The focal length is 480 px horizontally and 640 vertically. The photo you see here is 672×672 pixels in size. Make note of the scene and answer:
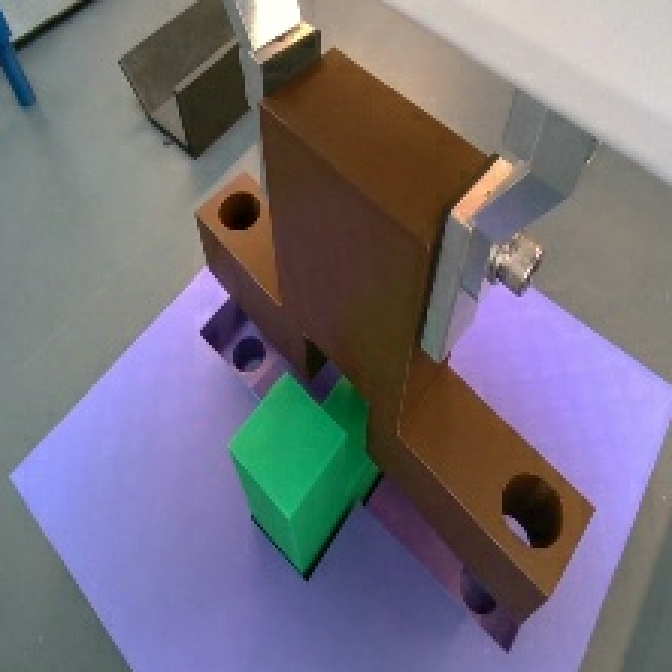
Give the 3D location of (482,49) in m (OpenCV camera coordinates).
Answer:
(0.022, -0.032, 0.071)

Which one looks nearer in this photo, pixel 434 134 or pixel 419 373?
pixel 434 134

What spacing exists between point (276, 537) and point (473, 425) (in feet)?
0.276

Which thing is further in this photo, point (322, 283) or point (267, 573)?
point (267, 573)

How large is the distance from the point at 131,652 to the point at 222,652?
0.120 feet

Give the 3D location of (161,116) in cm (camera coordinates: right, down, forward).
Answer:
(-14.9, -14.1, 40.4)

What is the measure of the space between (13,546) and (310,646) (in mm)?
183

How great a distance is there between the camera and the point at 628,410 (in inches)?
8.96

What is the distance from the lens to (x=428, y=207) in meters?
0.121

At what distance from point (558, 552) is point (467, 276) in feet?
0.279

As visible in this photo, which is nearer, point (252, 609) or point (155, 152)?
point (252, 609)

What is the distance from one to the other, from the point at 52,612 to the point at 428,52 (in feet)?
1.438

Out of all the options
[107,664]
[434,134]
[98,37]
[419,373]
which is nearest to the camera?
[434,134]

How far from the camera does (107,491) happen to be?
21.3 cm

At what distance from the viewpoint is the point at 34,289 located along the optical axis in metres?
0.335

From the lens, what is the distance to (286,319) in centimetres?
20.2

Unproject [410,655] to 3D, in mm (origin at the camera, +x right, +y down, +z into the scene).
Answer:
(29, 94, 184)

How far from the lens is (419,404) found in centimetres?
17.9

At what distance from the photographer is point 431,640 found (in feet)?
0.611

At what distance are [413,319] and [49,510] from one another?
0.181 m

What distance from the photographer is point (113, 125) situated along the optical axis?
0.411 m

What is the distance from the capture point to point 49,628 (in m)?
0.239

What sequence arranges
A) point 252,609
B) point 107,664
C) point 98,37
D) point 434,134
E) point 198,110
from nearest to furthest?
point 434,134 → point 252,609 → point 107,664 → point 198,110 → point 98,37
